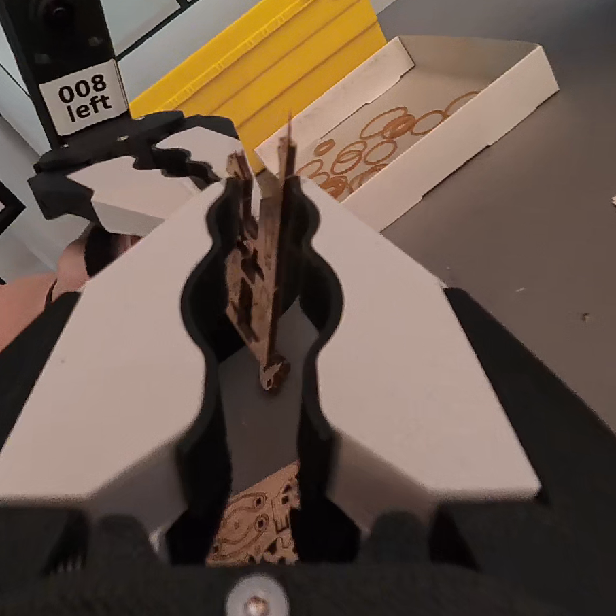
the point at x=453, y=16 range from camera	20 inches.
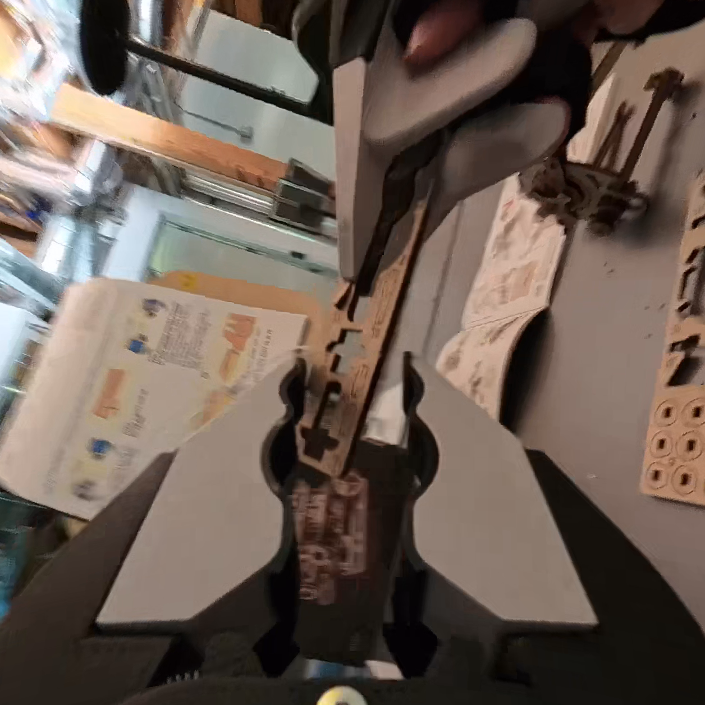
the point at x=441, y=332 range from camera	20 inches.
